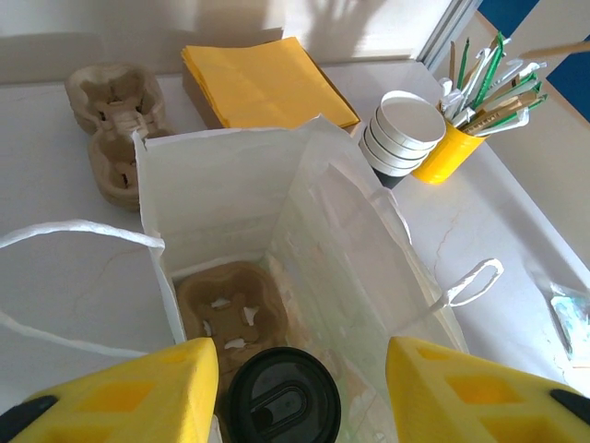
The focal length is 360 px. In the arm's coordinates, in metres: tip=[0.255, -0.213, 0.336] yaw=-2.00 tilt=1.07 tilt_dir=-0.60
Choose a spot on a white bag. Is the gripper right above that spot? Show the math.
White bag: at (221, 194)
Spot straight below the gripper: (209, 435)
Gap right in the picture ≈ -0.023 m (measured in the arm's xy plane; from this camera angle, the point appears right of the landing spot)
Gap up in the picture ≈ 0.147 m
Picture right, in the arm's axes = (cos(yaw), sin(yaw)) = (cos(-2.00), sin(-2.00)) = (-0.416, -0.909)
Picture up, in the arm's axes = (-sin(yaw), cos(yaw)) = (0.909, -0.416)
Move = gap right × picture right + gap up × picture up = -0.023 × (-0.416, -0.909) + 0.147 × (0.909, -0.416) = (0.143, -0.040) m
New position = tip + move = (0.255, -0.213) + (0.143, -0.040) = (0.398, -0.253) m
Distance to move = √(0.143² + (-0.040)²) = 0.148 m
Lined up (within 0.02 m)? 0.148 ≥ 0.02, so no
